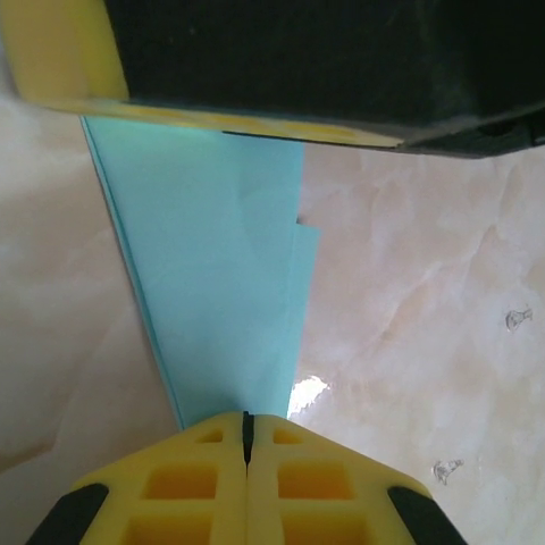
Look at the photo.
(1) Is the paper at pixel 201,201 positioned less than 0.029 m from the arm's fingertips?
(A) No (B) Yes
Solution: A
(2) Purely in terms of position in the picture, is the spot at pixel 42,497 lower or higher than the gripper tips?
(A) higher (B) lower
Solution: B
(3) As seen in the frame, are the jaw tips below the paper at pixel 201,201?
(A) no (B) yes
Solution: B
